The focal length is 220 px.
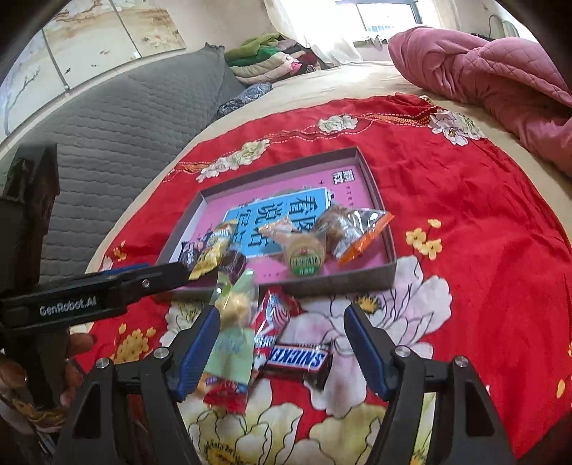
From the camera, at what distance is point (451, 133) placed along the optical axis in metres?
0.284

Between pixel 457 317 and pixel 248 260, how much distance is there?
0.225 metres

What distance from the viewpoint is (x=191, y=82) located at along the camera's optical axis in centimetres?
95.3

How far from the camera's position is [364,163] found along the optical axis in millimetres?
266

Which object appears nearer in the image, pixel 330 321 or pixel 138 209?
pixel 330 321

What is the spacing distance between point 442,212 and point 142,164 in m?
0.965

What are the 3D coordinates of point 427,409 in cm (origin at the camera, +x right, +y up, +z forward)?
(9.6, -10.7, 9.4)

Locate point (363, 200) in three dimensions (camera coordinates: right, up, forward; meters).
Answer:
(0.099, 0.062, 0.257)

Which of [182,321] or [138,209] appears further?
[138,209]

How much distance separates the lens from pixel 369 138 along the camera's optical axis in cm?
34.7

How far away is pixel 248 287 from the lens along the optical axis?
0.595 feet

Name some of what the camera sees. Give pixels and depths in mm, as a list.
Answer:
- grey padded headboard (118,118): 588 mm
- round cake (304,255): 188 mm

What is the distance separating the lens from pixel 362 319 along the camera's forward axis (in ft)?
0.317

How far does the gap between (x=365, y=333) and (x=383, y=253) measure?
0.127 meters

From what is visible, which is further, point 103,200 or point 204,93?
point 204,93

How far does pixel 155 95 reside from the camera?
0.749 m

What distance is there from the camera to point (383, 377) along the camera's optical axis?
0.208 ft

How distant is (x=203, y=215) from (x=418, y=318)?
1.203 ft
